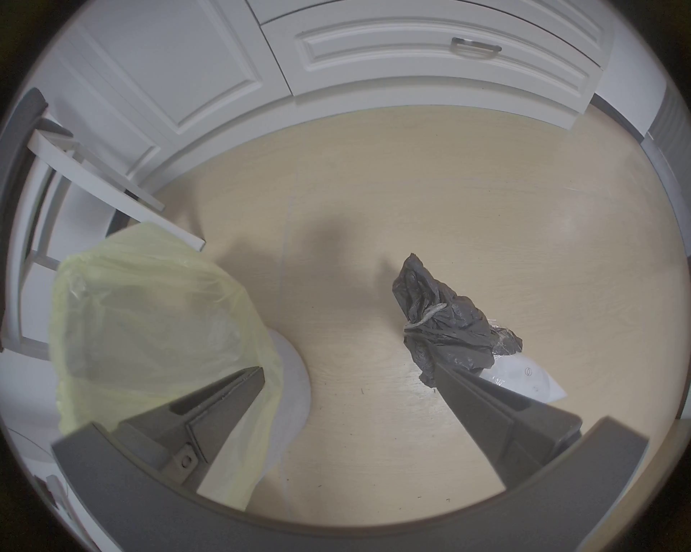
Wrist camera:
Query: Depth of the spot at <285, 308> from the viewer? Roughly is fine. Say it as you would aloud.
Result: Twenty-seven centimetres.
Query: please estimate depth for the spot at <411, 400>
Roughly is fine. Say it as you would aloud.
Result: Twenty centimetres.
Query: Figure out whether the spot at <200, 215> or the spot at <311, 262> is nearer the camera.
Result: The spot at <311, 262>.
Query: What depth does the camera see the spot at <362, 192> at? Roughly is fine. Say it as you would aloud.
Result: Twenty-nine centimetres.
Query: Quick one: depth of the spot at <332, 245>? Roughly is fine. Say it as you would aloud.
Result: Twenty-eight centimetres.
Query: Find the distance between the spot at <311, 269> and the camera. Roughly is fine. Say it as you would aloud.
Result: Twenty-eight centimetres.
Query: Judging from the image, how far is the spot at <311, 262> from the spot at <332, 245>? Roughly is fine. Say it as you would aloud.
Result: Four centimetres.
